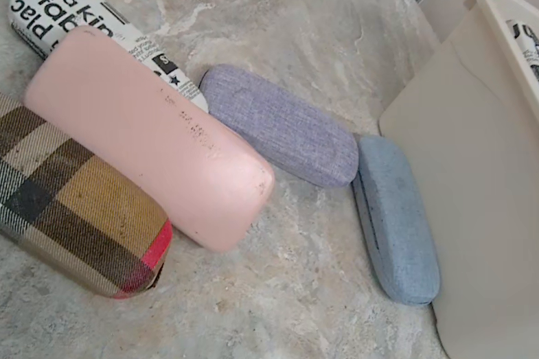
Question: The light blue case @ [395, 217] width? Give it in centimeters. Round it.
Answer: Somewhere near 6 centimeters.

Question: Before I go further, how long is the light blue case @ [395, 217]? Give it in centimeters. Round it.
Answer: About 15 centimeters, I think.

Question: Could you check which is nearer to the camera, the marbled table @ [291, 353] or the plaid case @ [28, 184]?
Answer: The closer one is the plaid case.

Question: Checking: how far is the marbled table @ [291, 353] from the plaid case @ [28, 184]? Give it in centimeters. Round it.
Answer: approx 20 centimeters

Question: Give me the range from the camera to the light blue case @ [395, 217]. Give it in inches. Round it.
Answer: The light blue case @ [395, 217] sits about 16 inches away.

